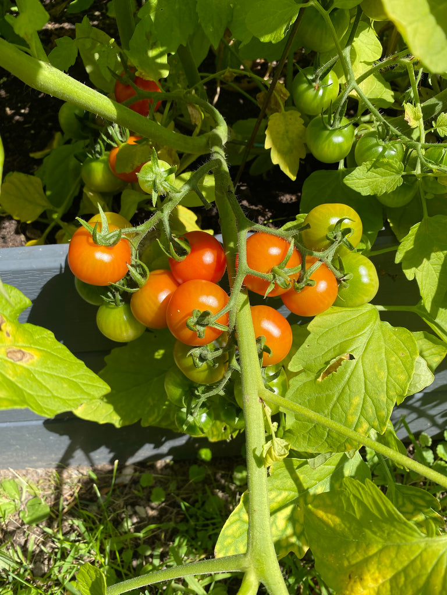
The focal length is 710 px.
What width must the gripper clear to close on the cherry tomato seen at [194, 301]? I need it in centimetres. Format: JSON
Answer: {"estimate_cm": 3.0}
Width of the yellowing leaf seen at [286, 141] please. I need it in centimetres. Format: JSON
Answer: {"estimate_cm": 2.3}
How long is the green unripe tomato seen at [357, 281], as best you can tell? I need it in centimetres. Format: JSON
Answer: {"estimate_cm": 2.9}
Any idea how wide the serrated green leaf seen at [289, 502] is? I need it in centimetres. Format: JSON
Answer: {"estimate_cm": 4.8}
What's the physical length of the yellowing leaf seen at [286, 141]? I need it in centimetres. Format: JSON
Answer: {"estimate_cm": 4.0}
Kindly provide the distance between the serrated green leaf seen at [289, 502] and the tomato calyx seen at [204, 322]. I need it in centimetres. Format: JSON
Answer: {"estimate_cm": 15.8}
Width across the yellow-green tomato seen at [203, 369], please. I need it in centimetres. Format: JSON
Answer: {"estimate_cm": 2.8}
